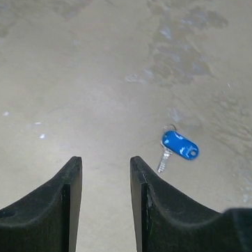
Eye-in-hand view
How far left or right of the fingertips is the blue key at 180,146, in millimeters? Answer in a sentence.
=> Compared with the fingertips, the blue key at 180,146 sits off to the side by 92 mm to the right.
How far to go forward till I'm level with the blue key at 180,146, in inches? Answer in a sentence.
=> To be level with the blue key at 180,146, the gripper must still advance 4.7 in.
